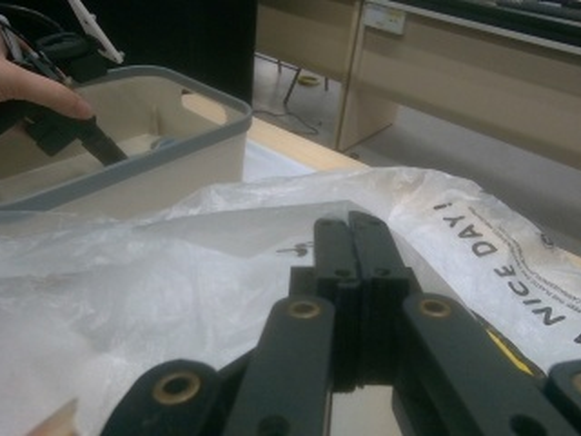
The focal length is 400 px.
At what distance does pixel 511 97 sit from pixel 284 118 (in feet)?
3.93

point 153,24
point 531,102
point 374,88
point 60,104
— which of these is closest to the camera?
point 60,104

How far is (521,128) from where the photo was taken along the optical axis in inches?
55.69

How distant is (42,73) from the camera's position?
344mm

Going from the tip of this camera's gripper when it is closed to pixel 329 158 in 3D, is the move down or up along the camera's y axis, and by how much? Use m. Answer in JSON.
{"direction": "up", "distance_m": 0.088}

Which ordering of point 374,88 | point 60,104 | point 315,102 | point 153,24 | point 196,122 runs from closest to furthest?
point 60,104 → point 196,122 → point 153,24 → point 374,88 → point 315,102

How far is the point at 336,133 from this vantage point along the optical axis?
1.94 metres

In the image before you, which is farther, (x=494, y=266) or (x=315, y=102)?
(x=315, y=102)

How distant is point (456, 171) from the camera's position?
1.99 meters

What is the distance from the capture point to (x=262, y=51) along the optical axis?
203.4 centimetres

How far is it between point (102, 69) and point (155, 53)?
80.2cm

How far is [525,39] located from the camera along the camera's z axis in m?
1.22

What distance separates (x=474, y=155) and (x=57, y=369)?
2.26 m

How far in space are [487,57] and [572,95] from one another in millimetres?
311

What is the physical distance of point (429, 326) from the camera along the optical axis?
0.06 metres

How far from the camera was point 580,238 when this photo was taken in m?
1.63

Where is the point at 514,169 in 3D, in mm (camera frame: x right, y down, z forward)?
(1211, -259, 2058)

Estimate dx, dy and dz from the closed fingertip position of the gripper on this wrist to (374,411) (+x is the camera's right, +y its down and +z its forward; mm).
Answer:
(40, 118, 139)

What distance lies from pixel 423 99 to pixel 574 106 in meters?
0.54

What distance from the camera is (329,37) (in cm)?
174.0

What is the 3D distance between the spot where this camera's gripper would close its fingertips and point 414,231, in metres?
0.21

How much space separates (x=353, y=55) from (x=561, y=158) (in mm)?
924

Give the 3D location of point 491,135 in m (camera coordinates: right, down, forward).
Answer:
(0.786, -0.323, 1.499)

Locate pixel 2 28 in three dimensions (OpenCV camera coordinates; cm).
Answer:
(-23.3, -15.4, 33.1)

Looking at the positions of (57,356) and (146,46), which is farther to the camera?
(146,46)

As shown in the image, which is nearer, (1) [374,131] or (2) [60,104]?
(2) [60,104]

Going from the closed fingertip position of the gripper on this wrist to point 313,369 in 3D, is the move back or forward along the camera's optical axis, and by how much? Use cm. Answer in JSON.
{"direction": "back", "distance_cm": 5.6}
